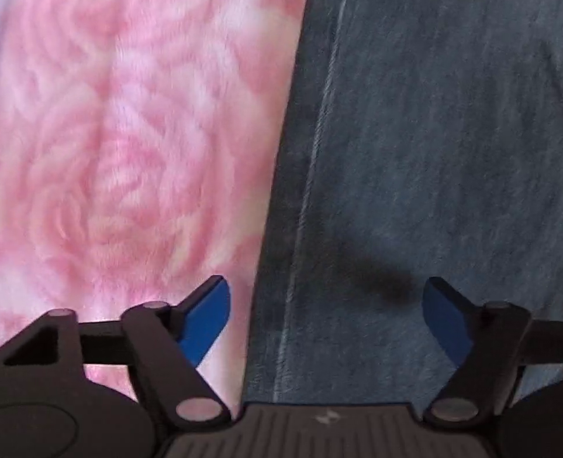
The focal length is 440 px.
Prompt: What's the depth to the spot at pixel <289, 296>?
Response: 15.8 centimetres

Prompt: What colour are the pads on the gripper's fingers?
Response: The pads on the gripper's fingers are blue.

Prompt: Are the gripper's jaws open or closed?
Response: Open

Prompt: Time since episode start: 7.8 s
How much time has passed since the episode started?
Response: 7.8 s

Prompt: I want to know how far the spot at pixel <537, 50> is from the camera.
Response: 13.4 centimetres

Prompt: Give me the range from the camera to the dark jeans near <500, 87>.
Response: 13.8 centimetres

Prompt: Any idea how far the dark jeans near <500, 87> is from the spot at pixel <537, 50>?
Response: 2.3 centimetres

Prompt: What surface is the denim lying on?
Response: A soft fabric with a rose pattern

